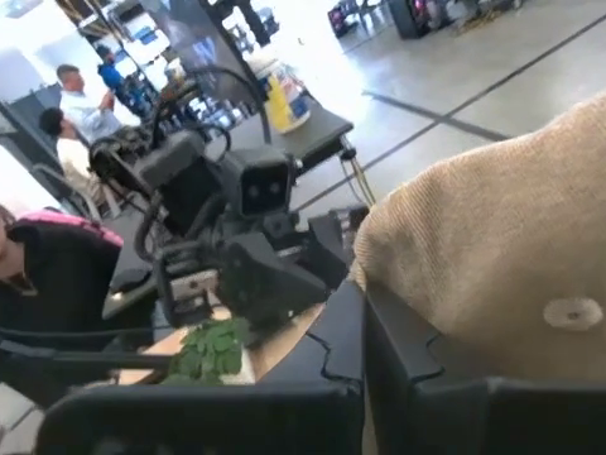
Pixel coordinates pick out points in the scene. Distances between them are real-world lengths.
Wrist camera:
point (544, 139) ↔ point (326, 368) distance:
6.9 cm
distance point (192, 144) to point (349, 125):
70.1 cm
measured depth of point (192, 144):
35.5 cm
